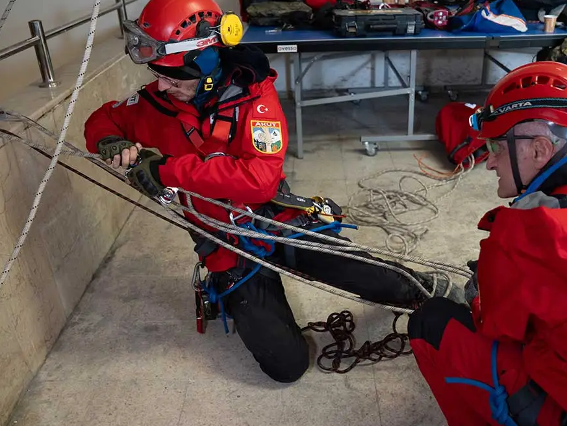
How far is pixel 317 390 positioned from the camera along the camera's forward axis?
2.09 meters

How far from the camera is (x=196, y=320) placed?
244 cm

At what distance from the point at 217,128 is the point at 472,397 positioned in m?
1.22

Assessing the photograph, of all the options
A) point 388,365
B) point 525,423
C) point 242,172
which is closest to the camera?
point 525,423

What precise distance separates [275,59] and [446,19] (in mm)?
1883

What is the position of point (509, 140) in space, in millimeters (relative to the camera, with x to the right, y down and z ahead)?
(586, -187, 1407)

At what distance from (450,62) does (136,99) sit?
3890 millimetres

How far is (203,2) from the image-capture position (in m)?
1.90

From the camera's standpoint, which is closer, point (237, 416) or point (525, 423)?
point (525, 423)

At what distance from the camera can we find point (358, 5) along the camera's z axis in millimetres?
4259

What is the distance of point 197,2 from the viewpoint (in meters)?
1.87

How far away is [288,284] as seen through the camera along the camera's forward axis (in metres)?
2.68

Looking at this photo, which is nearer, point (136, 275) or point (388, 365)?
point (388, 365)

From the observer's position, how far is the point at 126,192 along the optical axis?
3342mm

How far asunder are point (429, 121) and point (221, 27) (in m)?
3.15

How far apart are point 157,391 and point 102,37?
3842 mm

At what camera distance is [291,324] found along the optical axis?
2152 mm

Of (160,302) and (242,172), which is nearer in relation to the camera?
(242,172)

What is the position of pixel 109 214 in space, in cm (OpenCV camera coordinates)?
(-97, 1, 307)

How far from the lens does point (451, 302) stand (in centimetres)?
169

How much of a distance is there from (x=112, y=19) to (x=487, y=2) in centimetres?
324

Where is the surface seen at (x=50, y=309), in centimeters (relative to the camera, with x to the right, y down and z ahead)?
(-99, 41, 235)

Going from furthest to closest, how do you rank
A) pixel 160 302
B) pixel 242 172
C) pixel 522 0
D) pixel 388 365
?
pixel 522 0, pixel 160 302, pixel 388 365, pixel 242 172
